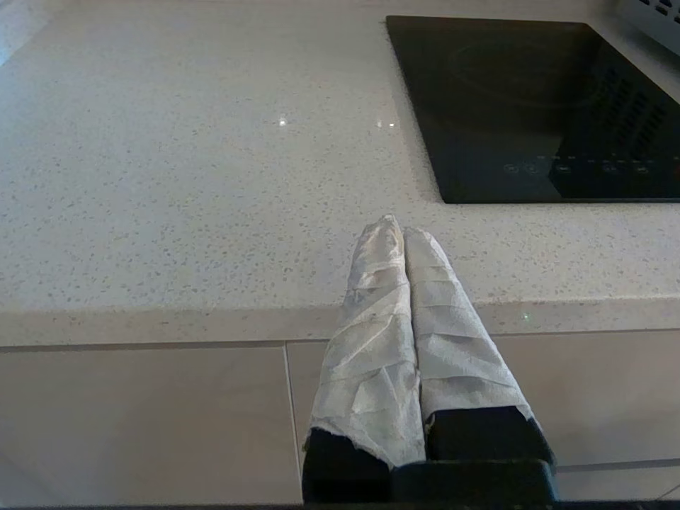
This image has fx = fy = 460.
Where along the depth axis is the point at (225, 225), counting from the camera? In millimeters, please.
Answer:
367 millimeters
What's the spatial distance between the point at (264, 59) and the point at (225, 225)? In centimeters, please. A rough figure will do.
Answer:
31 centimeters
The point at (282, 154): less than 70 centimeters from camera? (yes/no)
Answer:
Yes
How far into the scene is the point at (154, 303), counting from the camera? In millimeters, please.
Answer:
313 millimeters
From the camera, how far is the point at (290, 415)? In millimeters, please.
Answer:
387 millimeters
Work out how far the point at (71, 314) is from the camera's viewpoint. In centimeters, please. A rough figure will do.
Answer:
31 centimeters
